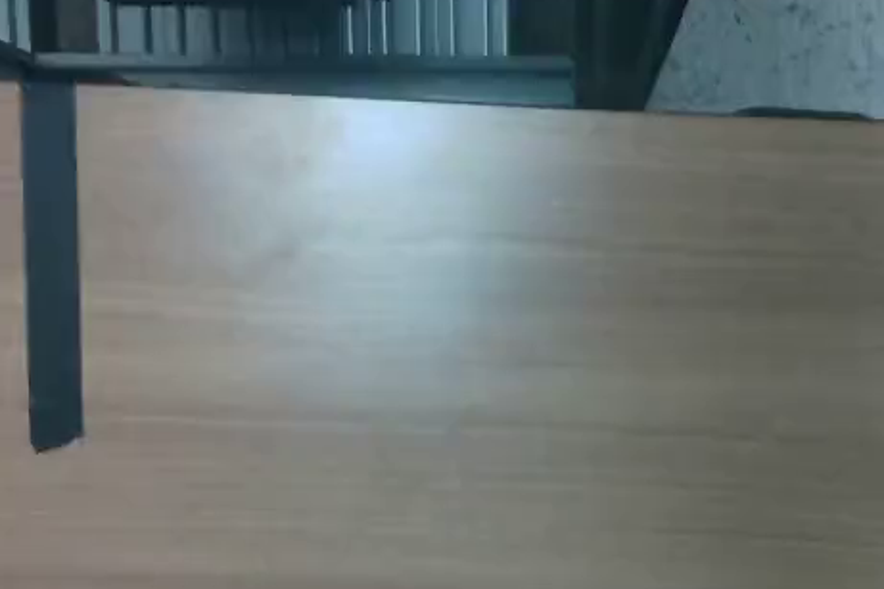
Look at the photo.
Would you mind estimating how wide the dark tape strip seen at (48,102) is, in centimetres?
2.1 cm.
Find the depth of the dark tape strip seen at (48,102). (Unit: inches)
19.6 in.
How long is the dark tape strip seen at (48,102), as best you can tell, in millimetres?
155 mm.
